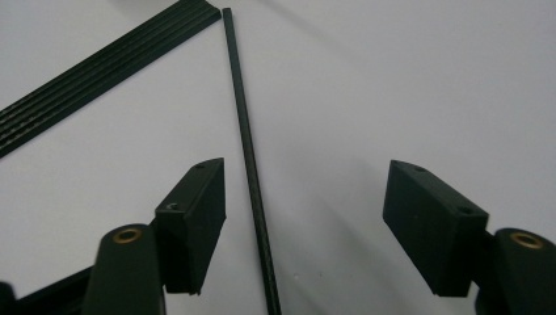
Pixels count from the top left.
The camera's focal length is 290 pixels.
What's the z-distance of the strips located at [99, 62] from the camera? Round it.
=> Around 17 centimeters.
In three-dimensional space, how far apart are the strips located at [99, 62] and the rod located at [245, 131]? Round it.
=> Roughly 11 centimeters in a straight line.
How far is point [121, 238] from point [338, 261]? Round it.
=> 9 centimeters
What depth does the camera see the rod located at [245, 131] at? Round it.
=> About 15 centimeters from the camera.
i need the depth for point [32, 215]
Round it.
=> It's roughly 13 centimeters from the lens.
